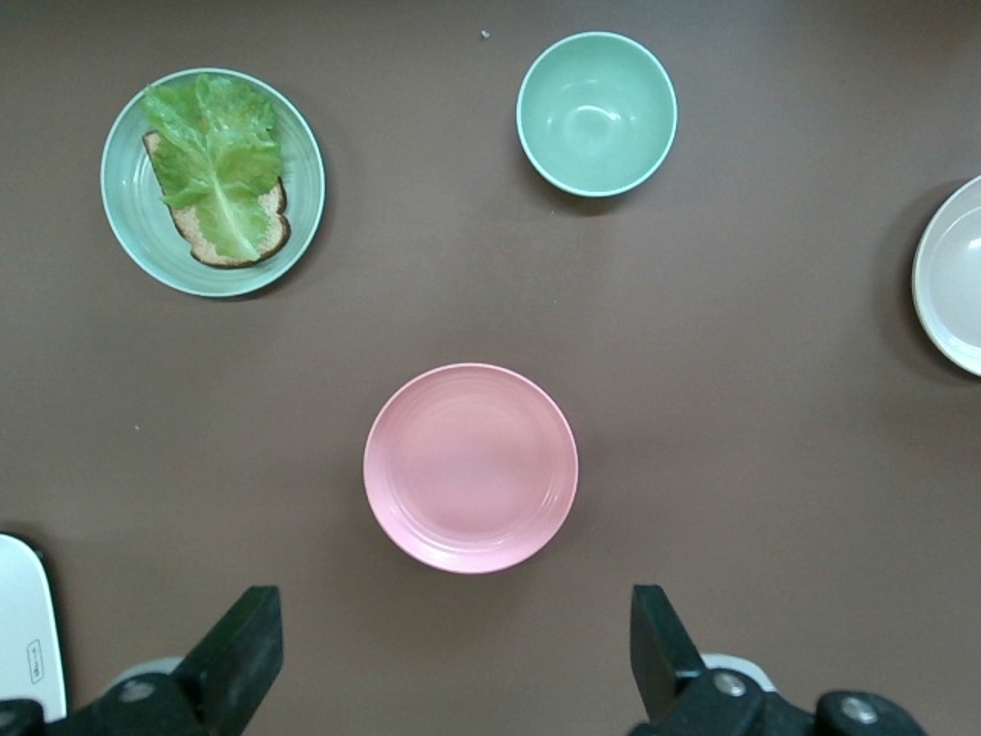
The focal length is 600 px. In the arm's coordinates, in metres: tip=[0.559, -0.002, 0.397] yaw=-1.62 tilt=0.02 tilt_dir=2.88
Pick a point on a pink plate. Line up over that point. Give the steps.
Pink plate: pixel (471, 466)
Where the gripper would land: (486, 394)
Error right in the image ≈ -0.017 m
Error up in the image ≈ -0.070 m
Image right, in the arm's axes = (cos(yaw), sin(yaw)) = (cos(-1.62), sin(-1.62)) = (-0.049, -0.999)
Image up, in the arm's axes = (-sin(yaw), cos(yaw)) = (0.999, -0.049)
Move = error right · image right + error up · image up = -0.017 · (-0.049, -0.999) + (-0.070) · (0.999, -0.049) = (-0.069, 0.020) m
Target = tip + move = (0.559, -0.002) + (-0.069, 0.020) = (0.490, 0.018) m
Length of the move = √((-0.069)² + 0.020²) = 0.072 m
Already lined up (within 0.02 m)? 0.072 ≥ 0.02, so no
